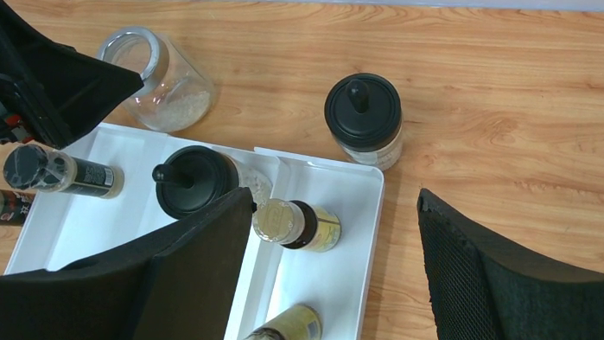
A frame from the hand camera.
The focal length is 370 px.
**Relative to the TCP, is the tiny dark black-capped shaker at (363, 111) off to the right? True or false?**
True.

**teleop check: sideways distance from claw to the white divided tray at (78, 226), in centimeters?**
30.4 cm left.

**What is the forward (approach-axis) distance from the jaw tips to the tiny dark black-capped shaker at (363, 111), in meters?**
Approx. 0.129 m.

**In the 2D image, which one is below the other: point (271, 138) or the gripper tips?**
The gripper tips.

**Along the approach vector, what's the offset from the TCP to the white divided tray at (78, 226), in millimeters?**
Approx. 124 mm.

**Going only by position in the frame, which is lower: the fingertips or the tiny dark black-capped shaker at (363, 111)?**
The fingertips.

